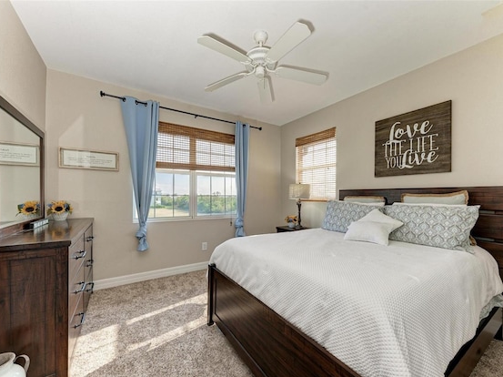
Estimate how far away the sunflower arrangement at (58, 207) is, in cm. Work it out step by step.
Edges: (47, 209), (72, 207)
True span ≈ 26.6 cm
Span in the image = sqrt((72 - 47)^2 + (209 - 207)^2) = 25 px
Focal length ≈ 230 px
Distance = focal length * true span / span in the image = 230 * 26.6 / 25 = 244.7 cm
